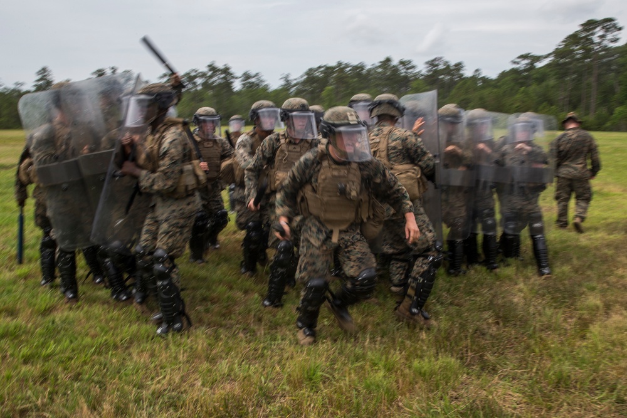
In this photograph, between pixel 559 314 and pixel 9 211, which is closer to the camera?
pixel 559 314

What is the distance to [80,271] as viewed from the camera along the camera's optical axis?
605 cm

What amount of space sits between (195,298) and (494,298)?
3.23 m

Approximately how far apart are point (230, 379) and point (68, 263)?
2384 millimetres

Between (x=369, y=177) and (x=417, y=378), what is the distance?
1.62 metres

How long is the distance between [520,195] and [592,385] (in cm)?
273

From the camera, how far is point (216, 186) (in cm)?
677

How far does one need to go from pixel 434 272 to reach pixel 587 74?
169 feet

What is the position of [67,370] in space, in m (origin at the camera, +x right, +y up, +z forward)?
(-1.86, -1.22, 3.64)

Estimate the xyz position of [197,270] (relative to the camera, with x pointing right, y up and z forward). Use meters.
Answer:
(-1.47, -0.78, 6.11)

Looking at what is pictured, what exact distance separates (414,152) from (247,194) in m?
1.95

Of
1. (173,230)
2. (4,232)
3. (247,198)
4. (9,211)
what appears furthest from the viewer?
(9,211)

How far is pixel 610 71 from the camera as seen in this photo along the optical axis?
47844mm

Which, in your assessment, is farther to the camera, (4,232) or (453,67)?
(453,67)

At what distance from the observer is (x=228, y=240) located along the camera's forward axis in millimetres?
7789

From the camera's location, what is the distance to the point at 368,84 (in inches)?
1708

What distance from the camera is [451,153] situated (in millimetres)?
5441

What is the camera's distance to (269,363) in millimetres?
3807

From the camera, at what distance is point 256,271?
6.27 m

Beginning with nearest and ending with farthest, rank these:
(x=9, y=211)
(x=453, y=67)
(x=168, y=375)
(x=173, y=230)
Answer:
(x=168, y=375)
(x=173, y=230)
(x=9, y=211)
(x=453, y=67)

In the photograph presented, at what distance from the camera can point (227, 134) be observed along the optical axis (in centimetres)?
697

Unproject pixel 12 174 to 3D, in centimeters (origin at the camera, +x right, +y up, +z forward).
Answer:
(-928, 106, 1486)

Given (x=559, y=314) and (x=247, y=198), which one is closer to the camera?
(x=559, y=314)
